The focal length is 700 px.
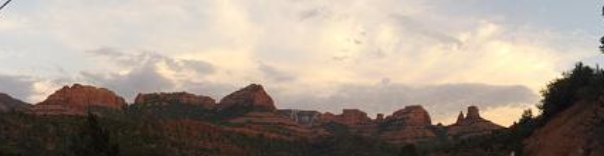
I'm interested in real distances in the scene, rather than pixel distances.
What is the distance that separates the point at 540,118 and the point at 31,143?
51747mm

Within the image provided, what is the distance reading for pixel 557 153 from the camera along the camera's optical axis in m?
37.4

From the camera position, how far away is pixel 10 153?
58.3 m

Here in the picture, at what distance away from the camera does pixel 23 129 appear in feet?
268

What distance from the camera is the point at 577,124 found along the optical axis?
1503 inches

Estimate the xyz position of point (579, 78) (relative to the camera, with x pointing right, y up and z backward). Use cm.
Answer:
(2215, -6, -5492)

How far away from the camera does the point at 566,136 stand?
39.0 metres

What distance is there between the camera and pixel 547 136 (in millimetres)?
43116

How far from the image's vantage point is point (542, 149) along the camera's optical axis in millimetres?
40439

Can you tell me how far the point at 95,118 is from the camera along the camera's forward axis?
132 ft

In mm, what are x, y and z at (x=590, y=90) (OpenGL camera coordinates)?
(16244, -679, -38691)

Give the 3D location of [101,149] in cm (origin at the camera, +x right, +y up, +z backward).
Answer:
(-1098, -391, -3918)

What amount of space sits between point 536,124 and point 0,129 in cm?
5678

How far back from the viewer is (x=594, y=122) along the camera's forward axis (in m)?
29.9
